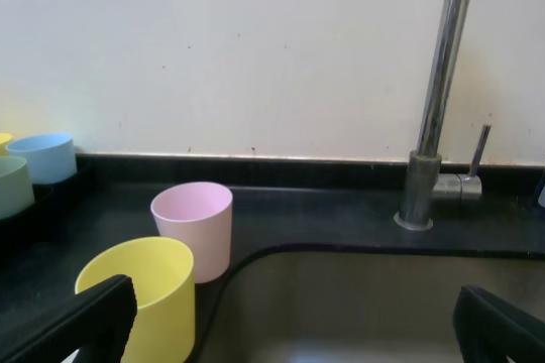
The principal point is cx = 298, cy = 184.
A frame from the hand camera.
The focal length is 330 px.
What is the position of the faucet relative to the gripper's fingertip point, as x, y, z in m with camera axes x forward, y left, z up?
(0.289, -0.153, 0.029)

position of the yellow cup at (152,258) wrt camera, x forward, y left, z up, units m?
(0.257, 0.113, -0.058)

